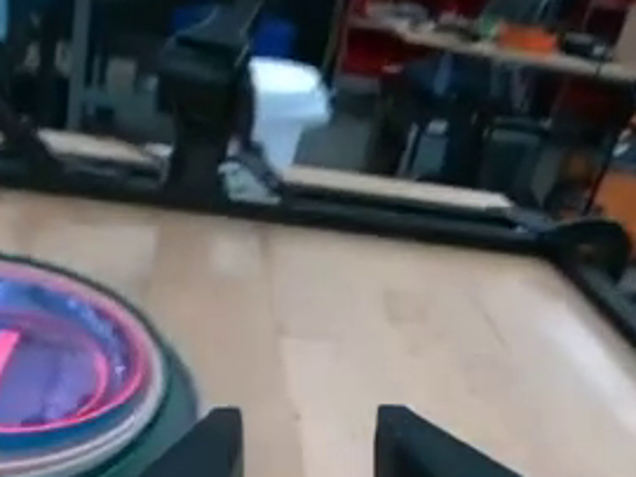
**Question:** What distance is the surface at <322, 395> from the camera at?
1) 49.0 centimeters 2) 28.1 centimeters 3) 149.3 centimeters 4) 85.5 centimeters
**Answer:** 1) 49.0 centimeters

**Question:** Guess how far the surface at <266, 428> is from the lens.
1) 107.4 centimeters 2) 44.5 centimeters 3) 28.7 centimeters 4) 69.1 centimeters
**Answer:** 2) 44.5 centimeters

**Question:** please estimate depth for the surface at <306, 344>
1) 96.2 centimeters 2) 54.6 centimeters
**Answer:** 2) 54.6 centimeters

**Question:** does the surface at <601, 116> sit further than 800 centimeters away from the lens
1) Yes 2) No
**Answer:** 2) No

